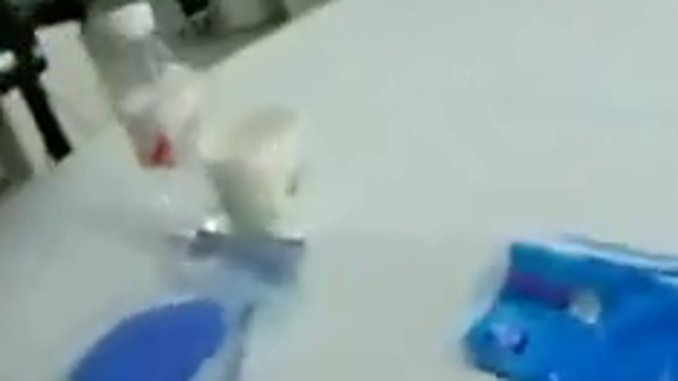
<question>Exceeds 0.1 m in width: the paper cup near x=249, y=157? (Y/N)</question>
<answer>N</answer>
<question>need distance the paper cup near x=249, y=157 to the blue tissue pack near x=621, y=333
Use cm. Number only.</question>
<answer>23.2</answer>
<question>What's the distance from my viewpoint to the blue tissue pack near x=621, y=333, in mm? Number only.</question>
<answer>247</answer>
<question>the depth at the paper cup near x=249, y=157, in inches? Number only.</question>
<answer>14.5</answer>
